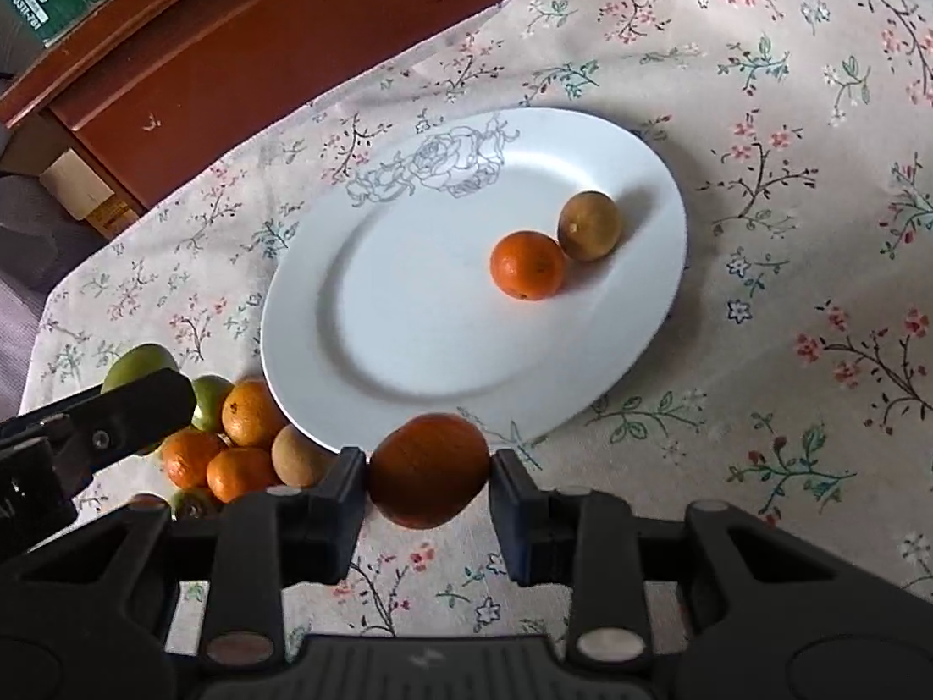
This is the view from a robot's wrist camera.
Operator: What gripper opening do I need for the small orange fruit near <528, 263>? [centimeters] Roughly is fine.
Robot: 3 centimeters
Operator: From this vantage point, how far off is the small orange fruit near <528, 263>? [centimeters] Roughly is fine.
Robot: 25 centimeters
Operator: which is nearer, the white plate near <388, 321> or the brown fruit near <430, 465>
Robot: the brown fruit
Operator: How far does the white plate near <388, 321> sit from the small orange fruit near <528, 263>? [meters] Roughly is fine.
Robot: 0.08 meters
